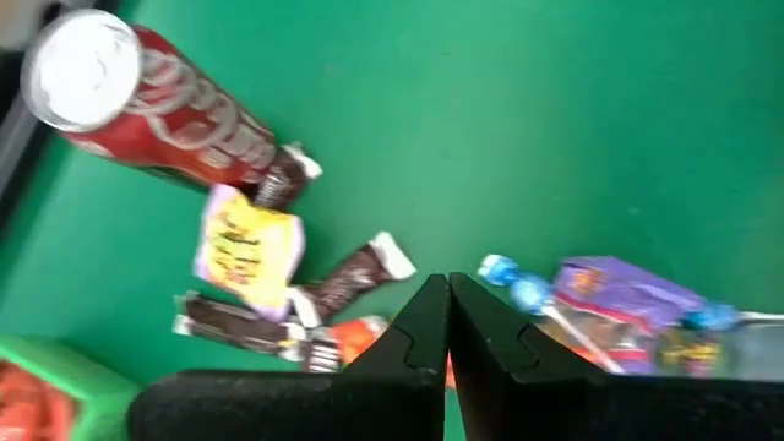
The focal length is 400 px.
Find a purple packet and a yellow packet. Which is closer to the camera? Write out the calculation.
Purple packet: pixel (625, 298), depth: about 21.1 cm
Yellow packet: pixel (246, 246), depth: about 23.7 cm
Comparison: 21.1 < 23.7
Closer to the camera: purple packet
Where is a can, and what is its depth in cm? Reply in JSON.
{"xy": [140, 83], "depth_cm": 16.6}
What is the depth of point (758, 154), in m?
0.237
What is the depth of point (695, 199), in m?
0.239
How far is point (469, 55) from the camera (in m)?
0.275
